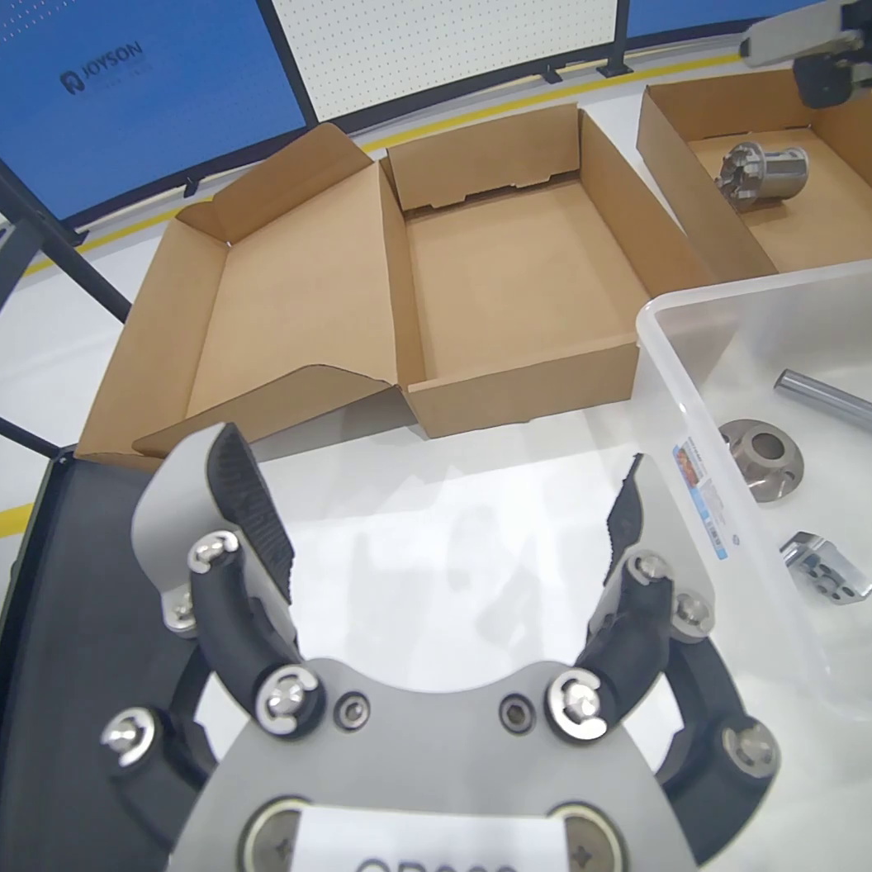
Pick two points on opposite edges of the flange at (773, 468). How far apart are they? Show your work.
Physical size ≈ 5.1 cm
Opposite edges: (748, 418), (787, 496)
Apparent size = √((787 - 748)² + (496 - 418)²) = 87 px
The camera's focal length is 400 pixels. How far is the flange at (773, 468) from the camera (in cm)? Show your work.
Depth = focal length · physical size / apparent size = 400 · 5.1 / 87 = 23.4 cm
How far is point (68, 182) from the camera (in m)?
1.277
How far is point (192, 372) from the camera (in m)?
0.343
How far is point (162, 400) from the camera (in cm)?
31.3
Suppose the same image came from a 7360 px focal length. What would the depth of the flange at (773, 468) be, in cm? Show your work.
Depth = focal length · physical size / apparent size = 7360 · 5.1 / 87 = 431.4 cm
